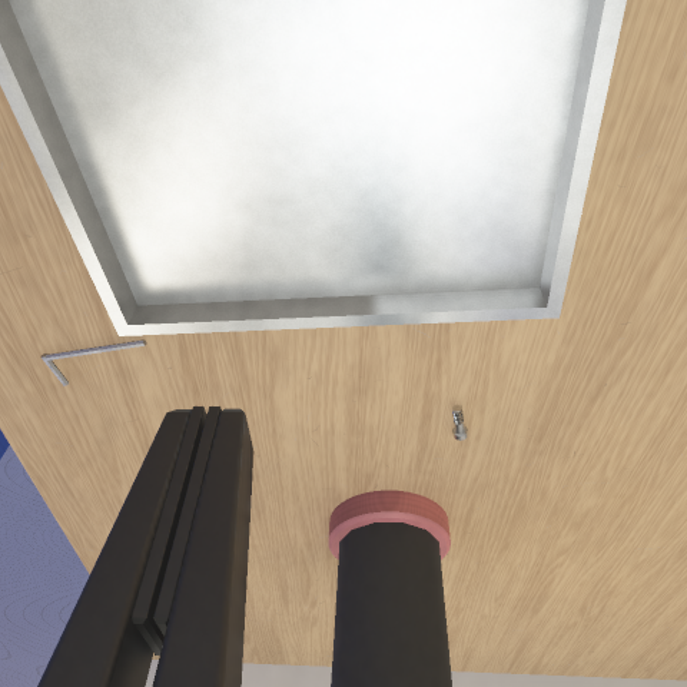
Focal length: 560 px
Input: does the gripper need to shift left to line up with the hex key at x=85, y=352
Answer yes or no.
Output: yes
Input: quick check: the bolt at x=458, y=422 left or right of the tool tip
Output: right
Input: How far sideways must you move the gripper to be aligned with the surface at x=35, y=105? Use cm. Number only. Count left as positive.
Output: 9.5
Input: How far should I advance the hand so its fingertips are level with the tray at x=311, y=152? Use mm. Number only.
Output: 160
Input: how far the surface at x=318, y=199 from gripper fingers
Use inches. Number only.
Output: 6.5
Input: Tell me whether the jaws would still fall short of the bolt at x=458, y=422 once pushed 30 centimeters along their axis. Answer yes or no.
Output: no
